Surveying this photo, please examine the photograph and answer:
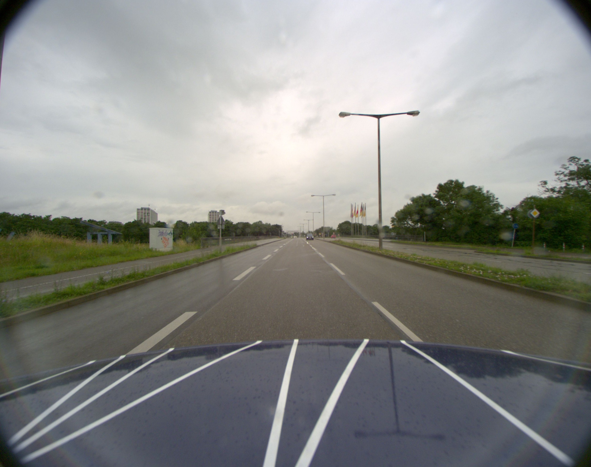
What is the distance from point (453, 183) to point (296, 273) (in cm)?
3535

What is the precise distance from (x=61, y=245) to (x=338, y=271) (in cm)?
1877

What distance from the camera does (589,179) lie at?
28182 mm

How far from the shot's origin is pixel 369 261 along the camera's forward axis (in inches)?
468

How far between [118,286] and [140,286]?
60 centimetres

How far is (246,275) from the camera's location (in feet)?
28.2

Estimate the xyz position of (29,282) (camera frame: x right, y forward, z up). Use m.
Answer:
(-9.52, 7.39, -1.68)

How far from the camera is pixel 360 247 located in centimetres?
1915

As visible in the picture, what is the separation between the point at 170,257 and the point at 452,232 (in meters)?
36.5

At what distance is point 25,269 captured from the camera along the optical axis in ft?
29.5

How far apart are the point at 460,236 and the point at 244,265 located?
36351mm

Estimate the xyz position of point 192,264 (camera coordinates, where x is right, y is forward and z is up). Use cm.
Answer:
(-576, 1148, -157)

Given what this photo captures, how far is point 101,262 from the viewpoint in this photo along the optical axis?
11538 millimetres

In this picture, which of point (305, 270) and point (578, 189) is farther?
point (578, 189)

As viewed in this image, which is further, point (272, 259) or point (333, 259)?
point (272, 259)

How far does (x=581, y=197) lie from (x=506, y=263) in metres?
29.1

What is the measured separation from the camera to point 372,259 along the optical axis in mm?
12100

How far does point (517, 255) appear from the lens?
44.5 feet

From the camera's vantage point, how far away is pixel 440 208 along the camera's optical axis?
31.2 metres

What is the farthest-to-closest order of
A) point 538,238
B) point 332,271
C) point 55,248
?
point 538,238
point 55,248
point 332,271

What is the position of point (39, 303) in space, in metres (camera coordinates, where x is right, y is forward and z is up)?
(-6.01, 4.85, -1.57)

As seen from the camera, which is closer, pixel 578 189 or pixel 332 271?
pixel 332 271

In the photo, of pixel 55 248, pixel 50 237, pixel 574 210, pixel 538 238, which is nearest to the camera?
pixel 55 248
